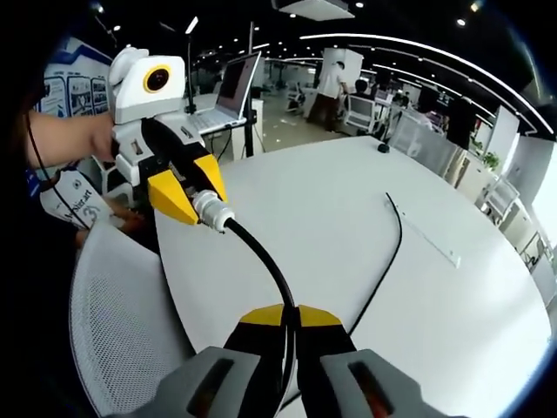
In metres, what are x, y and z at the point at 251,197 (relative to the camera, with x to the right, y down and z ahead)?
(-0.090, -0.053, 0.478)

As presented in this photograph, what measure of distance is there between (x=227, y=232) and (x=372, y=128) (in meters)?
2.81

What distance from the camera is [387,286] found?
0.31 meters

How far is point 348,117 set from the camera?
246.2cm

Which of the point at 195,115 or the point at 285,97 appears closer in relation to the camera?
the point at 195,115

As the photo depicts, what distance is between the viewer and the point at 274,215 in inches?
17.16

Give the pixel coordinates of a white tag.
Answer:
(74, 205)

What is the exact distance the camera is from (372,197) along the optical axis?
0.52 metres

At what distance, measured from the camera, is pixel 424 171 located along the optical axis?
75.1 centimetres

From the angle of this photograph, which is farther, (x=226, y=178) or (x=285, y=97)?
(x=285, y=97)

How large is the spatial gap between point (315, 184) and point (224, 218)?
0.45 m

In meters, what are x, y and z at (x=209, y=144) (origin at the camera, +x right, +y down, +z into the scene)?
(-1.137, -1.094, 2.440)

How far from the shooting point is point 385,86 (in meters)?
2.37

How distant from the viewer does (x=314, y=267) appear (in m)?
0.34

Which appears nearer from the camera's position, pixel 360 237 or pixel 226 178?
pixel 360 237

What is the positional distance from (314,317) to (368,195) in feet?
1.68

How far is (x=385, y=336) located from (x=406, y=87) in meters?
5.71

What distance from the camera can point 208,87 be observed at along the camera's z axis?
12.761 feet
